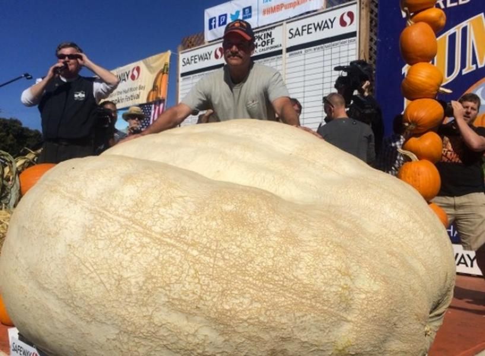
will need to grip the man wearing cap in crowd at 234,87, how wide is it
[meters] Around 0.59 m, I'd say.
